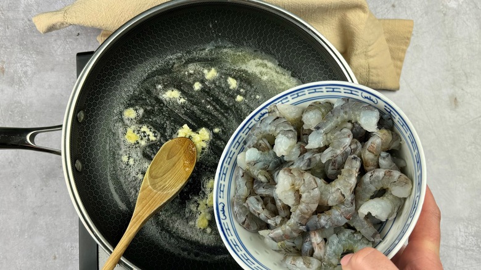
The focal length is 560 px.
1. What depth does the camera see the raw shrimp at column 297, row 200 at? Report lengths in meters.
0.42 m
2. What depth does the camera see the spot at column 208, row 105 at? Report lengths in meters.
0.59 m
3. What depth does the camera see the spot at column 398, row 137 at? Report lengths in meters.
0.44 m
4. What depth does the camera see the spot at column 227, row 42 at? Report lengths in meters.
0.59 m
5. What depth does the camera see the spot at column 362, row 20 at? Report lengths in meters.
0.60 m
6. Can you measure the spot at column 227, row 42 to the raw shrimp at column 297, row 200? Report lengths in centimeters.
23 cm
